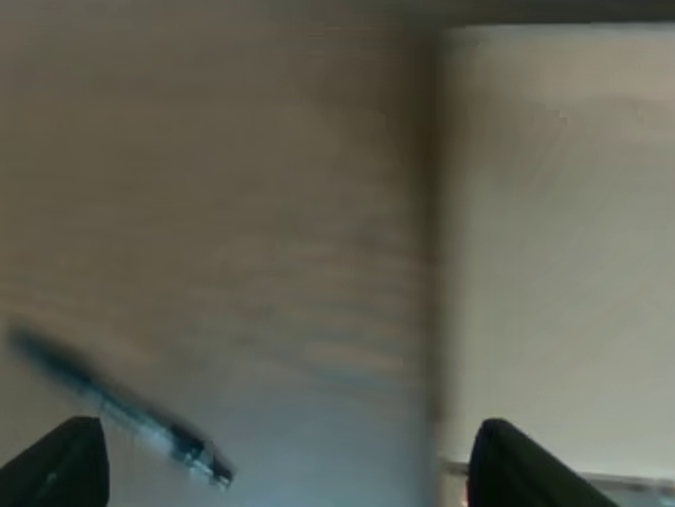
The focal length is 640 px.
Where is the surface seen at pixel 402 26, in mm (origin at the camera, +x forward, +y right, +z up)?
(340, 34, 122)

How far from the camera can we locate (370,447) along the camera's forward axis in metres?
0.319

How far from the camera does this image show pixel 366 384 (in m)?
0.322

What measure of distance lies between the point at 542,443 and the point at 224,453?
16.8 centimetres

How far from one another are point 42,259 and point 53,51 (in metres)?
0.121

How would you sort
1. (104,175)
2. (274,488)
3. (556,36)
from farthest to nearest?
(104,175) > (274,488) > (556,36)

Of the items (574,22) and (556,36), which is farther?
(574,22)

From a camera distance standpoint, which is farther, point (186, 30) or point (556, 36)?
point (186, 30)

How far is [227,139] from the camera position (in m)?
0.339

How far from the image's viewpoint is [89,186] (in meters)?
0.342

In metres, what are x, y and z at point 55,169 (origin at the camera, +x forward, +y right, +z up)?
(0.344, -0.159, 0.047)

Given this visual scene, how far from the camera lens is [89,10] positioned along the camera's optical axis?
0.353m

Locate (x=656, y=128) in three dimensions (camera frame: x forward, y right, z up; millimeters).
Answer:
(229, 110, 44)

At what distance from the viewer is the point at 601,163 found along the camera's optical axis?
0.748ft

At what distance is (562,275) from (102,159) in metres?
0.247

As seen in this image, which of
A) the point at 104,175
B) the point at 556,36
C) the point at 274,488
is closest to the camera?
the point at 556,36

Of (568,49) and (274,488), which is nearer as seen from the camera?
(568,49)

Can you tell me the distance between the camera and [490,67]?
223 mm

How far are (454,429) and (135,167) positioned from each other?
0.725ft

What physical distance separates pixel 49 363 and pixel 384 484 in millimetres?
186

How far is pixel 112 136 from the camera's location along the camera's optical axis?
34.4 cm

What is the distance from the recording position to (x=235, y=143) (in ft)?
1.112

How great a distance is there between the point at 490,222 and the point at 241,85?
0.176m
